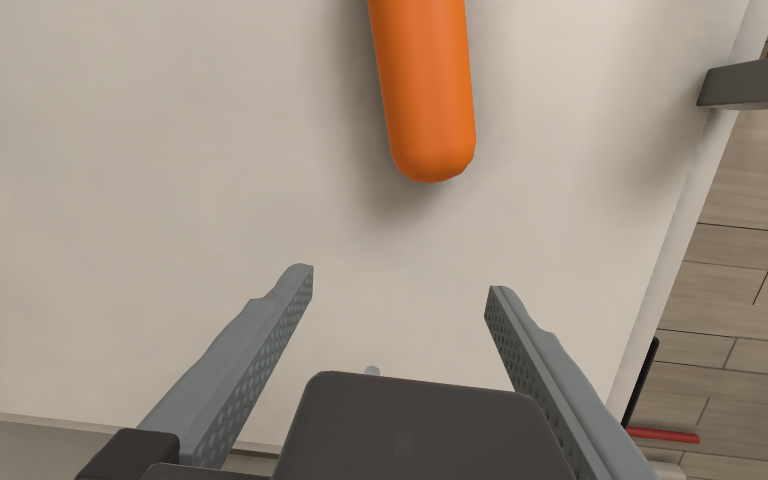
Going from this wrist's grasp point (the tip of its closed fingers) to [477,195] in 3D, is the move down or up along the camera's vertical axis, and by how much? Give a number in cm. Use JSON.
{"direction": "up", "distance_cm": 6.1}

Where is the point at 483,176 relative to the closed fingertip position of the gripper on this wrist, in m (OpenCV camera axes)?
(0.073, -0.075, 0.122)

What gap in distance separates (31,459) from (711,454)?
2.180 metres

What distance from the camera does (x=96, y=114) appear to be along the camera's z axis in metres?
0.290

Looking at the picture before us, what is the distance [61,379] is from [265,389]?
217mm

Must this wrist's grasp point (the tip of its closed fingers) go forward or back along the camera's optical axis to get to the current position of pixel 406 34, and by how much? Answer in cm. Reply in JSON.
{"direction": "forward", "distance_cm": 4.2}

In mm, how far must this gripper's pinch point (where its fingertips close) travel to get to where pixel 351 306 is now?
173

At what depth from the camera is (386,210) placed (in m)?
0.302

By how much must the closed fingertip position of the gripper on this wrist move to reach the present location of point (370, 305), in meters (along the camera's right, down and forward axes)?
(-0.020, 0.037, 0.163)

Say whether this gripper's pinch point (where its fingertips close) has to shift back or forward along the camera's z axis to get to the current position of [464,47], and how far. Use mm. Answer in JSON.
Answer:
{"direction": "forward", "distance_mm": 51}

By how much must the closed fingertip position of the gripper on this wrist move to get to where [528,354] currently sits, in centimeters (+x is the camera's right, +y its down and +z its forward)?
(3.9, 1.2, -5.3)

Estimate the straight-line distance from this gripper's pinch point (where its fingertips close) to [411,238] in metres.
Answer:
0.144

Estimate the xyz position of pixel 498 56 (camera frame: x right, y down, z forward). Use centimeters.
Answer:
(8.4, -13.5, 26.2)

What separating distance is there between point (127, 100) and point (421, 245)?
0.871ft

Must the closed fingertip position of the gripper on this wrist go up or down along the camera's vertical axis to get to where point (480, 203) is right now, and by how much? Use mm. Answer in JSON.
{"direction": "up", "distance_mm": 54}

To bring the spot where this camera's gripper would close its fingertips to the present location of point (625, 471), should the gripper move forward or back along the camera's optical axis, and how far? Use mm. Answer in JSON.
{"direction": "back", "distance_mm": 93}

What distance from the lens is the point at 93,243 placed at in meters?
0.325

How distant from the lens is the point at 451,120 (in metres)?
0.223

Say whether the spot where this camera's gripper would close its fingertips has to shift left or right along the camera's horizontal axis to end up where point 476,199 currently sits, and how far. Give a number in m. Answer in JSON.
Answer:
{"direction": "right", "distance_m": 0.069}

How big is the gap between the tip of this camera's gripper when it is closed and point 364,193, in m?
0.148
